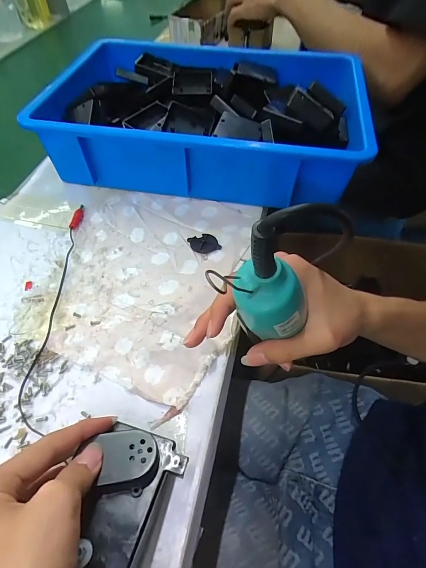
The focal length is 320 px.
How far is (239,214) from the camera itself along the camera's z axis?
0.415 metres

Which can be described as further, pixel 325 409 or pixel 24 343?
pixel 325 409

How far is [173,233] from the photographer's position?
390 mm

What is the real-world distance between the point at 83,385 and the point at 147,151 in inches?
10.32

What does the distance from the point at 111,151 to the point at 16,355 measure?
0.251m

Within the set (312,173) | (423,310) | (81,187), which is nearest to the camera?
(423,310)

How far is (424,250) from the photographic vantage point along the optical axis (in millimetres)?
778

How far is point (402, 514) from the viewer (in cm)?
31.8

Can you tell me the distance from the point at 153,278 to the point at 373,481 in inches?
13.15

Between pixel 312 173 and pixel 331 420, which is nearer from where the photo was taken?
pixel 312 173

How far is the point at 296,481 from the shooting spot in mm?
376

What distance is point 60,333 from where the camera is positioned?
1.006ft

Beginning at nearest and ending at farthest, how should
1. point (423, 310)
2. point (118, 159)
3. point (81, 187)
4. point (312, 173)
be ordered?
point (423, 310) → point (312, 173) → point (118, 159) → point (81, 187)

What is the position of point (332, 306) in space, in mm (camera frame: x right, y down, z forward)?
(85, 16, 227)

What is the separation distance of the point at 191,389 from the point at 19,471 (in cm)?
14.1

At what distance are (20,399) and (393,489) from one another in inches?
15.11

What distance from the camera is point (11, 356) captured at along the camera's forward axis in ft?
0.974

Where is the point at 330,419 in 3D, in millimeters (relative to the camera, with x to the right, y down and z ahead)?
(159, 182, 425)

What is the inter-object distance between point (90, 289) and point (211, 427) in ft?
0.624

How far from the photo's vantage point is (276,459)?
43.0 cm

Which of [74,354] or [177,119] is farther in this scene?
[177,119]

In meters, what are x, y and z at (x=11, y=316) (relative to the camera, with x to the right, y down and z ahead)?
(-0.209, 0.033, 0.324)

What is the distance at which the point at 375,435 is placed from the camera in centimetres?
37.8
